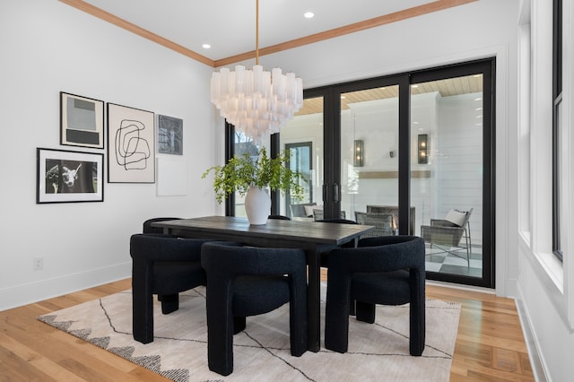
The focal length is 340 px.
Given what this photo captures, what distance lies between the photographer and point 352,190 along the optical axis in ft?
13.8

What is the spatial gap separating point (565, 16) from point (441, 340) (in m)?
1.92

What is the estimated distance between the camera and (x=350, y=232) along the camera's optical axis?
7.96 feet

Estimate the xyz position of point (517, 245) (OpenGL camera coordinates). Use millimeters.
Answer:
(2120, -498, -3121)

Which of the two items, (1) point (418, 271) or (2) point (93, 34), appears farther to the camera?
(2) point (93, 34)

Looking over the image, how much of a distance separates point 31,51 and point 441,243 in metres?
4.47

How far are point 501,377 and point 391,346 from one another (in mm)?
600

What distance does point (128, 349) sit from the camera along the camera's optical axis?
7.02ft

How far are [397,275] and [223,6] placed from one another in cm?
317

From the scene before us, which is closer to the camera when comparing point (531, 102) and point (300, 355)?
point (300, 355)

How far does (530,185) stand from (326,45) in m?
2.78

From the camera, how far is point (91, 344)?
2232 mm

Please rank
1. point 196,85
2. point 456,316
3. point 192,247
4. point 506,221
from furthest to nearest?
point 196,85 > point 506,221 > point 456,316 > point 192,247

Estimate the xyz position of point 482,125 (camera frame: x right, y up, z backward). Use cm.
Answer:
(197, 66, -343)

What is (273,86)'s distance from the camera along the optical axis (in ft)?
9.83

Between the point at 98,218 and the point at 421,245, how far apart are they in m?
3.29

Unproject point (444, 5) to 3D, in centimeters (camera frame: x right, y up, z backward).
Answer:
(161, 190, -349)

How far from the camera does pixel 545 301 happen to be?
183 centimetres

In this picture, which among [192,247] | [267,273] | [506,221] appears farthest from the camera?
[506,221]

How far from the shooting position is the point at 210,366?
189 centimetres

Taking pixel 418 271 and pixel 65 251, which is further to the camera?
pixel 65 251

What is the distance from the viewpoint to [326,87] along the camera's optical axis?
4336 millimetres

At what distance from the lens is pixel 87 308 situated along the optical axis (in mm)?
2924
